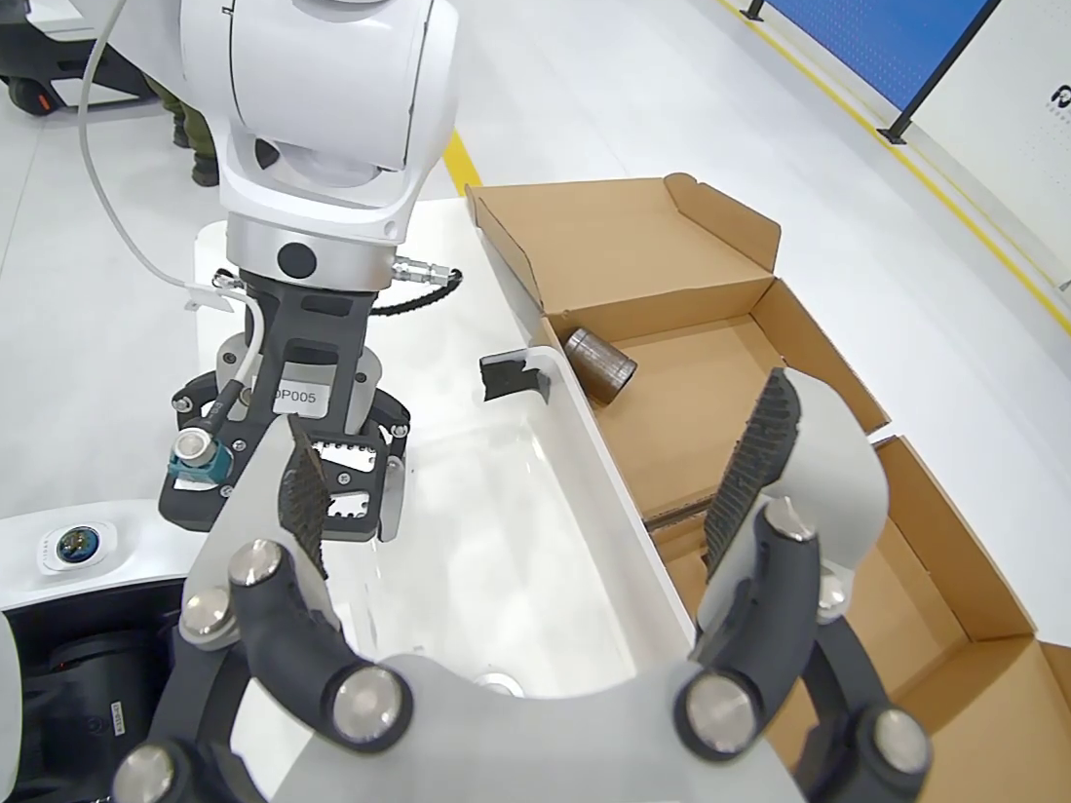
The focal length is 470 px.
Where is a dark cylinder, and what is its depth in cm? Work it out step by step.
Location: (601, 363)
Edges: (563, 343), (623, 388)
Apparent size = √((623 − 563)² + (388 − 343)²) = 75 px
Actual size ≈ 7.4 cm
Depth = focal length × actual size ÷ apparent size = 470 × 7.4 ÷ 75 = 46.4 cm
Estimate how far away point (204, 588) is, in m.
0.077
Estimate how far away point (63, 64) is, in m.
1.395
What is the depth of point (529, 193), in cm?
63.0
